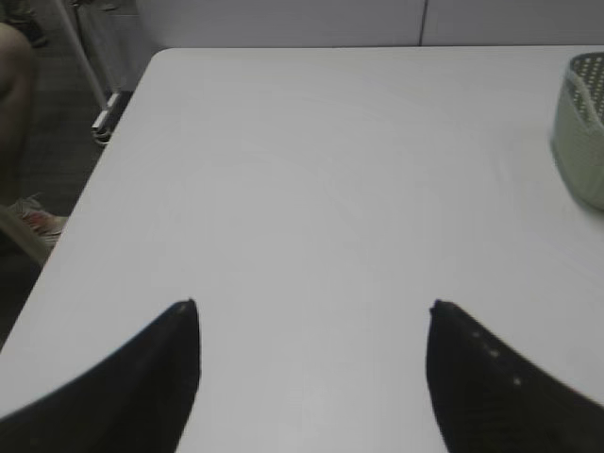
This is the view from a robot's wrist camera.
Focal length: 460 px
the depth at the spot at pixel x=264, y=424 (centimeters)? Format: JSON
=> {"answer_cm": 32.6}
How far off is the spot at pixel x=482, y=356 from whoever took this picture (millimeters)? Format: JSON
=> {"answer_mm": 89}
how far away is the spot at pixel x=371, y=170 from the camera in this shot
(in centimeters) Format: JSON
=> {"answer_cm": 50.1}
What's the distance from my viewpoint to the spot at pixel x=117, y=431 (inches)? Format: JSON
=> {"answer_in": 2.9}
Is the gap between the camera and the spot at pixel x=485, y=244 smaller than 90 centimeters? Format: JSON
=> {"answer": true}
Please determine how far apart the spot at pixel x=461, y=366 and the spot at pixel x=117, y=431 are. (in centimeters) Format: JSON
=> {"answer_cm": 6.6}
